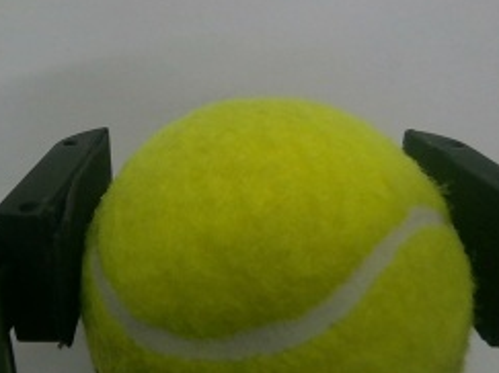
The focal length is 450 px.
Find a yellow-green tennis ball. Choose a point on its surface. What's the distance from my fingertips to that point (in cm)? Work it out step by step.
Where the fingertips would meet: at (249, 161), depth: about 11.2 cm
Yellow-green tennis ball: at (278, 283), depth: about 6.2 cm
Forward = object depth - fingertip depth = 6.2 - 11.2 = -5.0 cm
Right of the fingertips: about 0.0 cm
Down from the fingertips: about 1.6 cm
Straight-line distance = sqrt(forward^2 + right^2 + down^2) = sqrt((-5.0)^2 + 0.0^2 + 1.6^2) = 5.2 cm
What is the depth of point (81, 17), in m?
0.15
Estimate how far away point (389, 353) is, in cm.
6.1
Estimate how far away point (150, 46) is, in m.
0.15
